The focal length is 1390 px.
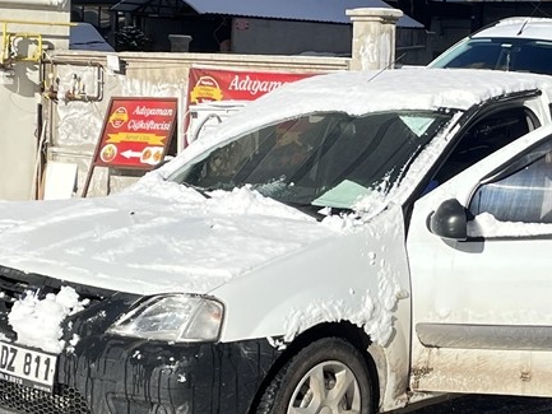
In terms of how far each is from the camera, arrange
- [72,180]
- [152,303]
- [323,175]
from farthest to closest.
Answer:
[72,180]
[323,175]
[152,303]

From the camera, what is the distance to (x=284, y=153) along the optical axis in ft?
22.3

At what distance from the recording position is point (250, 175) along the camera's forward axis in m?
6.74

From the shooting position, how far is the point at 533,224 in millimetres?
6168

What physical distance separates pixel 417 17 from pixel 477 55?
37337 millimetres

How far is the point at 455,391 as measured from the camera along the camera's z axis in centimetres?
612

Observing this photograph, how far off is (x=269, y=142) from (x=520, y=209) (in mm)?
1400

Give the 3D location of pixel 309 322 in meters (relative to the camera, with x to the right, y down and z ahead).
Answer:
(0.13, 0.46, 5.55)

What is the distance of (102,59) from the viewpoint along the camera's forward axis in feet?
60.7

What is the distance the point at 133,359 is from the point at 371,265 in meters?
1.12

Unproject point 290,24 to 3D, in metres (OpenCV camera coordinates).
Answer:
(0.49, -6.19, 47.33)

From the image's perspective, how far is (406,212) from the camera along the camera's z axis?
20.0 feet

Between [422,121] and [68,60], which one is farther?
[68,60]

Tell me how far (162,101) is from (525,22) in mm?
4634

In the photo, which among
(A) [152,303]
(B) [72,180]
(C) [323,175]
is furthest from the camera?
(B) [72,180]

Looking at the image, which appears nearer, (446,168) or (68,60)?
(446,168)

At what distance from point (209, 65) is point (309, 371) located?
12.0 metres

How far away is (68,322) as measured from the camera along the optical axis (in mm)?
5558

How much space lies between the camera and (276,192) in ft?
21.3

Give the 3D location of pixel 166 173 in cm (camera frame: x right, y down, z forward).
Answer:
(-54, -17, 701)

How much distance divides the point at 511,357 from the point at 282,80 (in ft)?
37.0

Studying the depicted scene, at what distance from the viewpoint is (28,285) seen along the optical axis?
19.1 ft

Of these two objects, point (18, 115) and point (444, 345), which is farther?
point (18, 115)
